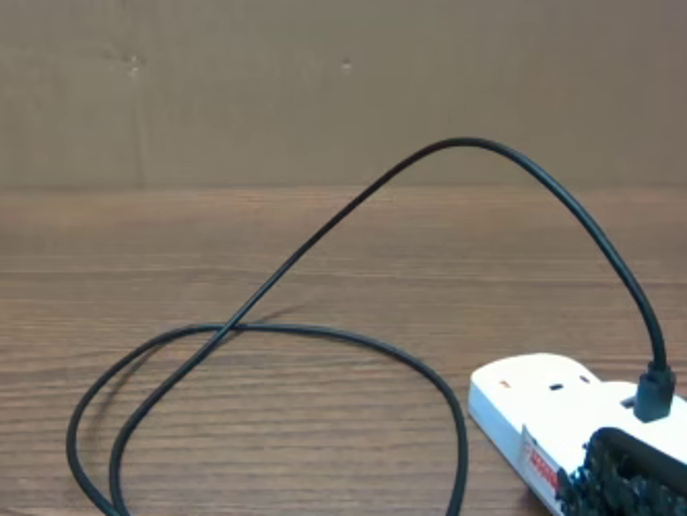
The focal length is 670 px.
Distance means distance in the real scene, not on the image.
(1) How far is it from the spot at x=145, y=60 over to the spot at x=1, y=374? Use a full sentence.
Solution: The distance of the spot at x=145, y=60 from the spot at x=1, y=374 is about 31.5 cm.
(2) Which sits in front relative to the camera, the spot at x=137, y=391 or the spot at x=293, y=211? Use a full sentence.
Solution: When the spot at x=137, y=391 and the spot at x=293, y=211 are compared by distance to the camera, the closer is the spot at x=137, y=391.
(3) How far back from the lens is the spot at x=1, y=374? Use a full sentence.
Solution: Looking through the camera, the spot at x=1, y=374 is about 38.5 cm away.
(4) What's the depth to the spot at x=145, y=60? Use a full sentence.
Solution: The distance between the lens and the spot at x=145, y=60 is 57.7 cm.
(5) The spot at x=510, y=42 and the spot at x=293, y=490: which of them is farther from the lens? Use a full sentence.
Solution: In terms of distance to the camera, between the spot at x=510, y=42 and the spot at x=293, y=490 the larger belongs to the spot at x=510, y=42.
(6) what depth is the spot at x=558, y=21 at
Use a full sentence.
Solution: In this image, the depth of the spot at x=558, y=21 is roughly 57.2 cm.
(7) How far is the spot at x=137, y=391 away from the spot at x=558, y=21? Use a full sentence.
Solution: Measured point to point, the spot at x=137, y=391 and the spot at x=558, y=21 are 44.8 cm apart.
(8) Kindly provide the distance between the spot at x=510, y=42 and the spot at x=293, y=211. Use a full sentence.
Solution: The spot at x=293, y=211 lies at a distance from the spot at x=510, y=42 of about 23.4 cm.
